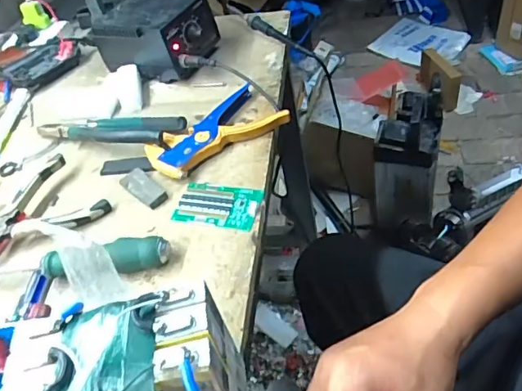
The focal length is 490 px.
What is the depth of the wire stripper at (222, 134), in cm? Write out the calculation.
Opposite edges: (168, 176), (287, 110)
Actual size: about 16.8 cm
Size in pixels = sqrt((287 - 168)^2 + (176 - 110)^2) = 136 px
Distance from the camera = focal length * actual size / size in pixels = 490 * 16.8 / 136 = 60.5 cm
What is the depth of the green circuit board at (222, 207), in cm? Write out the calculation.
Opposite edges: (179, 200), (258, 211)
Actual size: about 8.6 cm
Size in pixels = sqrt((258 - 179)^2 + (211 - 200)^2) = 80 px
Distance from the camera = focal length * actual size / size in pixels = 490 * 8.6 / 80 = 52.7 cm
